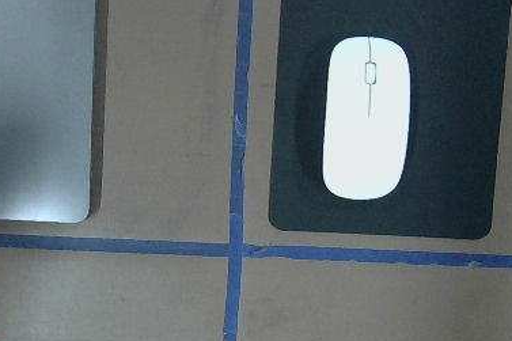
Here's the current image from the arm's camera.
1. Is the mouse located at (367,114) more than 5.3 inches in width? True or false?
False
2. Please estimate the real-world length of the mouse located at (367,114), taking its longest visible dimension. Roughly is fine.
Roughly 11 centimeters
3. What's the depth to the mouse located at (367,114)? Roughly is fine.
Roughly 43 centimeters
